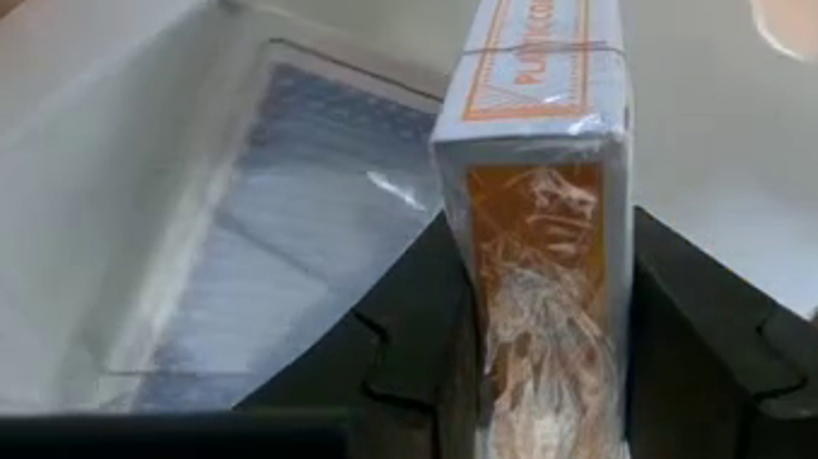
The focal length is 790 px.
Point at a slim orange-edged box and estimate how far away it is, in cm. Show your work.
Pixel: (534, 131)
Endpoints: (454, 230), (630, 230)
Size in pixels = 630 − 454 = 176 px
True size ≈ 1.8 cm
Depth = focal length × true size ÷ size in pixels = 790 × 1.8 ÷ 176 = 8.1 cm
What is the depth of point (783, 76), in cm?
20.2
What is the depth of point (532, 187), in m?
0.08
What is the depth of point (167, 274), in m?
0.16
